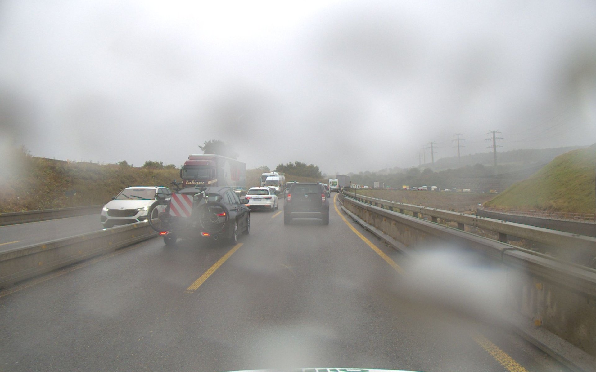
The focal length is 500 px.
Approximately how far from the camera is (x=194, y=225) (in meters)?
11.0

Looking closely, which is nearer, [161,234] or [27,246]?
[27,246]

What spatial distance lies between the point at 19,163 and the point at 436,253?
32.8m

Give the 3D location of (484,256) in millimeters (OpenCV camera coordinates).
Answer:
(2281, 885, 6307)

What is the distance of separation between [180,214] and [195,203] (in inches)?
15.3

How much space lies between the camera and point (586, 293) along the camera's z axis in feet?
14.8

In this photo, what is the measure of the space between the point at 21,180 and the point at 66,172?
799 cm

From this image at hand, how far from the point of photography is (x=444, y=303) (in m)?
6.55

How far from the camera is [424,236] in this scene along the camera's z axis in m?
9.02

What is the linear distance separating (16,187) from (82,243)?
25.1m

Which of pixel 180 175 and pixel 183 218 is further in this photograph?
pixel 180 175

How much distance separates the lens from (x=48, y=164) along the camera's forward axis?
39417 mm

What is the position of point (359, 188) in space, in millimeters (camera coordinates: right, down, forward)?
(3504, 319, 31040)

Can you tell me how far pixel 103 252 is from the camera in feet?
34.3

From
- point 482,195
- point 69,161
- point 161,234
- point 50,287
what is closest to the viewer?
point 482,195

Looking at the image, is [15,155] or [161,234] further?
[15,155]

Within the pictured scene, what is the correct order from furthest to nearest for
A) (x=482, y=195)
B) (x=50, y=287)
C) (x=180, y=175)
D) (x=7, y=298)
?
(x=180, y=175)
(x=50, y=287)
(x=482, y=195)
(x=7, y=298)

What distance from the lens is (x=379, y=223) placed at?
15.2m

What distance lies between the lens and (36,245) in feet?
26.7

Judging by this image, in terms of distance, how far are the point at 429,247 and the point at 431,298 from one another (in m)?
1.81

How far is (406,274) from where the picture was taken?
27.9ft

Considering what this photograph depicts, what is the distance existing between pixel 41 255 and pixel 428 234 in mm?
6694

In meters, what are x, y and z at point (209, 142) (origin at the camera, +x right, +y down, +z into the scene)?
(-2.05, -0.85, 11.05)
